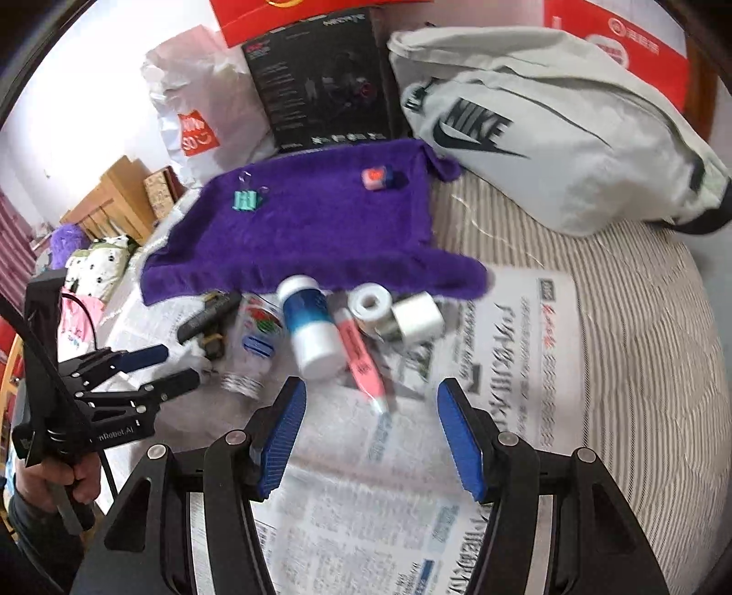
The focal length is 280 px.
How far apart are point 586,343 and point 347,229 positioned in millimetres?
244

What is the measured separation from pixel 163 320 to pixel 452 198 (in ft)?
1.20

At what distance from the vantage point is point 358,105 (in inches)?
13.18

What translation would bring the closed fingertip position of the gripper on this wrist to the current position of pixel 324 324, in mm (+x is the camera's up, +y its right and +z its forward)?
(28, -34, 60)

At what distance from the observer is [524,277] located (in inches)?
8.05

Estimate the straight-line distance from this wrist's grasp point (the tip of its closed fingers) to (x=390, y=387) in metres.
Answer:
0.06

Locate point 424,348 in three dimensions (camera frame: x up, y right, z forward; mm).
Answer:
(-26, 38, 199)

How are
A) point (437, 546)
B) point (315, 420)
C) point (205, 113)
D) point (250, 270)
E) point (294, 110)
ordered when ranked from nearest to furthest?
point (437, 546)
point (315, 420)
point (250, 270)
point (205, 113)
point (294, 110)

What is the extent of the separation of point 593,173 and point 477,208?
135 millimetres

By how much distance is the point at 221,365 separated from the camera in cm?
22.0

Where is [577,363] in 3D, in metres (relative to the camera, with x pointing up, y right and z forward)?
(-0.038, 0.150, 0.163)

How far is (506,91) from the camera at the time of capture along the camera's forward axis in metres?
0.19

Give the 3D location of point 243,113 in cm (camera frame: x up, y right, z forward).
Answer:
(32.7, -21.3, 34.2)

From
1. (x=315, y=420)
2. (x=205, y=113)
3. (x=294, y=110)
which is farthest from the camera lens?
(x=294, y=110)

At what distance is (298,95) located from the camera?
0.33 m

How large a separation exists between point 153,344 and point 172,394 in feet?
0.47

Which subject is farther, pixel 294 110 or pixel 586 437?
pixel 294 110

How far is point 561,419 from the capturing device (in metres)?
0.15

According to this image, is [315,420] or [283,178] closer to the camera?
[315,420]

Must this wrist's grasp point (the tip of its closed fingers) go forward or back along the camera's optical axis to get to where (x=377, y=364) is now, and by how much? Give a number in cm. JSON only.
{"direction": "forward", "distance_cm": 7.0}

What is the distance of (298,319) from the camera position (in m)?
0.19

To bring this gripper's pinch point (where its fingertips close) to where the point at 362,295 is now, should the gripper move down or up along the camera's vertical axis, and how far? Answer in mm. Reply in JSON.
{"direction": "up", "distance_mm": 48}

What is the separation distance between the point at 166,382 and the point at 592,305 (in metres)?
0.34

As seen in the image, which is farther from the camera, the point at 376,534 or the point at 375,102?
the point at 375,102

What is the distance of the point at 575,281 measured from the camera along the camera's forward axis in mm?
204

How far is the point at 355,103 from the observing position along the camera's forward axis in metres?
0.33

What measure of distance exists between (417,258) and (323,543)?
0.673 ft
